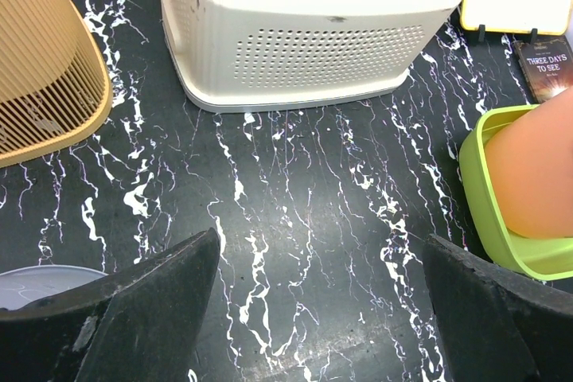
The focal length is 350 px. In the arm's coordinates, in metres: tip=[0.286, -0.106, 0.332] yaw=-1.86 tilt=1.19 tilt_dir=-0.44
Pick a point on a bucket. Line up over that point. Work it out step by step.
Bucket: at (565, 176)
Going straight down, the gripper lands at: (237, 277)
Gap right in the image ≈ 0.383 m
Gap up in the image ≈ 0.123 m
Image right, in the arm's axes = (cos(yaw), sin(yaw)) = (cos(-1.86), sin(-1.86)) = (-0.285, -0.958)
Image up, in the arm's axes = (-sin(yaw), cos(yaw)) = (0.958, -0.285)
Move = gap right · image right + gap up · image up = 0.383 · (-0.285, -0.958) + 0.123 · (0.958, -0.285) = (0.009, -0.402) m
Goal = tip + move = (0.286, -0.106) + (0.009, -0.402) = (0.295, -0.508) m
Distance to move = √(0.009² + (-0.402)²) = 0.402 m
Lined up before the move (within 0.02 m)? 0.402 ≥ 0.02, so no
